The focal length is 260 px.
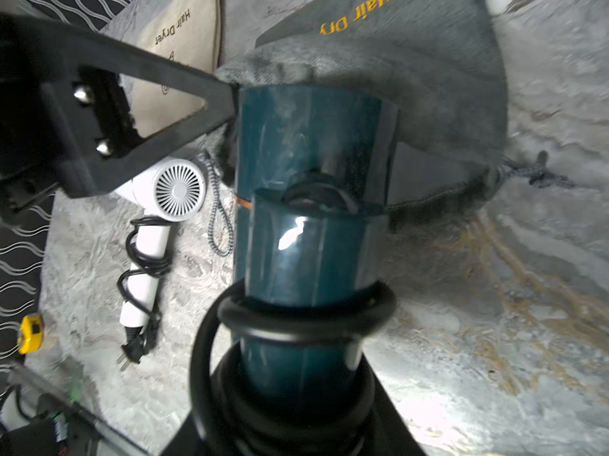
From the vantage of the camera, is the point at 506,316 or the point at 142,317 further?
the point at 142,317

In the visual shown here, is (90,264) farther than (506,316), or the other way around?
(90,264)

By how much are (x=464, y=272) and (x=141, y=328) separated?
13.98 inches

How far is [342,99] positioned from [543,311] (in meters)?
0.180

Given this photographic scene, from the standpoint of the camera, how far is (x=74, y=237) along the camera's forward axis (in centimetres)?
49.1

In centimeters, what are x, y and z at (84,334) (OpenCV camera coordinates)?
(-36.3, 16.3, 41.9)

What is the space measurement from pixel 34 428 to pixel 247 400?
54.3 centimetres

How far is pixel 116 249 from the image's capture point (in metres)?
0.407

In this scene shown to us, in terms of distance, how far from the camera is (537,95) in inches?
6.75

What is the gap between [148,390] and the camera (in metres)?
0.322

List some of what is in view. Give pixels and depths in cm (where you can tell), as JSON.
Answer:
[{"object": "white hair dryer", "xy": [165, 188], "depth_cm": 27.8}, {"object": "dark teal hair dryer", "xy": [313, 157]}]

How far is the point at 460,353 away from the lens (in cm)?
17.4

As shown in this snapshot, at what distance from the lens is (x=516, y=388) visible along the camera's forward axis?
0.521 ft

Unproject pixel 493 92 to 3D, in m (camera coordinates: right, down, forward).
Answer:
(0.130, -0.087, 0.177)

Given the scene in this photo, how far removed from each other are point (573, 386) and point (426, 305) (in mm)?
80

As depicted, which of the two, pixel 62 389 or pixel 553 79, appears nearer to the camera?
pixel 553 79

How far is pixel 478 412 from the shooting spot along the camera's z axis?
6.53 inches

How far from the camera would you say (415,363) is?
0.609 ft
